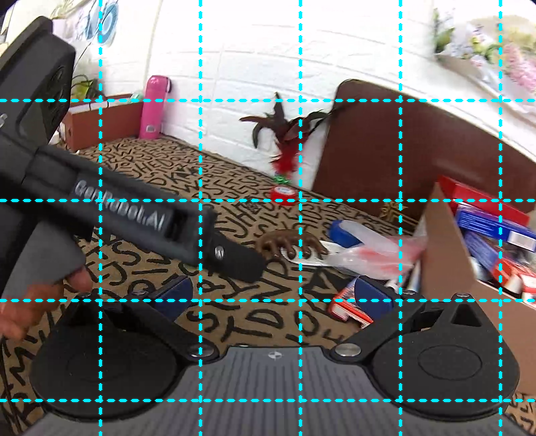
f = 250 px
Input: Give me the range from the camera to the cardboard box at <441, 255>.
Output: Approximately 22 cm.
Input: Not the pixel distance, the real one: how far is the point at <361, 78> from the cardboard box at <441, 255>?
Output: I'd say 37 cm.
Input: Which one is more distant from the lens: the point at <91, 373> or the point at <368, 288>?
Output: The point at <368, 288> is the more distant one.
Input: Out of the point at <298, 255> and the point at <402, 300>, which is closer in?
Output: Closer: the point at <402, 300>
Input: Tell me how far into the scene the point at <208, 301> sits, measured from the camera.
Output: Approximately 23 cm.
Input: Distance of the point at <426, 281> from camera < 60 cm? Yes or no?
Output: yes
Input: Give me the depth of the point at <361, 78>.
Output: It's 42 cm away.
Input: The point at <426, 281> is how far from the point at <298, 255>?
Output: Just about 16 cm.
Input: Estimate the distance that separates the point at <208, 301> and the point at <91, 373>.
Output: Approximately 20 cm.
